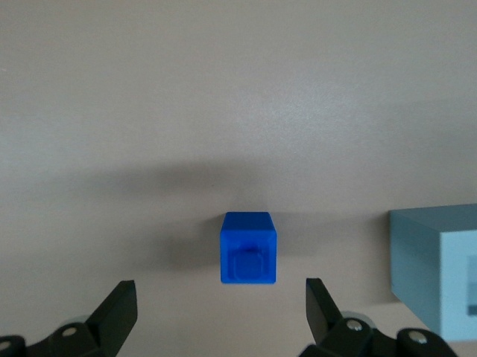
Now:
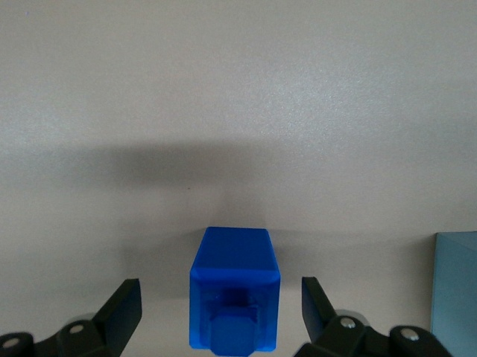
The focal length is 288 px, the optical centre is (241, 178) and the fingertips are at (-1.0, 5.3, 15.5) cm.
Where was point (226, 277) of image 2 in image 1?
[243, 235]
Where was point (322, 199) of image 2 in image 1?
[306, 189]
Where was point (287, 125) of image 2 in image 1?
[279, 138]
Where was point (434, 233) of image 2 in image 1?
[387, 210]
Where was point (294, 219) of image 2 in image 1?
[287, 204]
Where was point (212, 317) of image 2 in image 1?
[235, 255]
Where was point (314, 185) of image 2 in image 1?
[300, 179]
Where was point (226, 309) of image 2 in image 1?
[243, 251]
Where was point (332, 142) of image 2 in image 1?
[311, 149]
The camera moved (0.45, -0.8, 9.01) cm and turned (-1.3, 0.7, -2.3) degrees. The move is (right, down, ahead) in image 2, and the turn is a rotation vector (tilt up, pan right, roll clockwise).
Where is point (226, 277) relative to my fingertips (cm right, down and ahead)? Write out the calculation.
Match in image 1: (243, 235)
Lens distortion: small
Corrected for the turn = (243, 235) rotated by (1.3, -0.7, 2.3) degrees = (237, 228)
Shift in y = 228 - 277 = -49 px
Pixels from centre = 228 - 178 = 50 px
Depth = (focal length × move down - pixels from centre × move ahead) / shift = (288 × (-0.8) - 50 × 9.01) / (-49) = (-230.4 - 450.5) / (-49) = -680.9 / (-49) = 13.9 cm
Right of the camera = (x - centre x) × depth / focal length = (226 - 241) × 13.9 / 288 = -0.7 cm
Down from the camera = (y - centre y) × depth / focal length = (277 - 178) × 13.9 / 288 = 4.8 cm
Offset = (right, down, depth) - fingertips = (-0.7, 4.8, 13.9) - (-1.0, 5.3, 15.5) = (0.3, -0.5, -1.6) cm
Between the fingers? yes
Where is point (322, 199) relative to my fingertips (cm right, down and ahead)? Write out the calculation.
Match in image 1: (306, 189)
Lens distortion: small
Corrected for the turn = (306, 189) rotated by (1.3, -0.7, 2.3) degrees = (302, 185)
Shift in x = 302 - 322 = -20 px
Pixels from centre = 302 - 241 = 61 px
Depth = (focal length × move right - pixels from centre × move ahead) / shift = (288 × 0.45 - 61 × 9.01) / (-20) = (129.6 - 549.61) / (-20) = -420.01 / (-20) = 21.0 cm
Right of the camera = (x - centre x) × depth / focal length = (322 - 241) × 21.0 / 288 = 5.9 cm
Down from the camera = (y - centre y) × depth / focal length = (199 - 178) × 21.0 / 288 = 1.5 cm
Offset = (right, down, depth) - fingertips = (5.9, 1.5, 21.0) - (-1.0, 5.3, 15.5) = (6.9, -3.8, 5.5) cm
Between the fingers? no
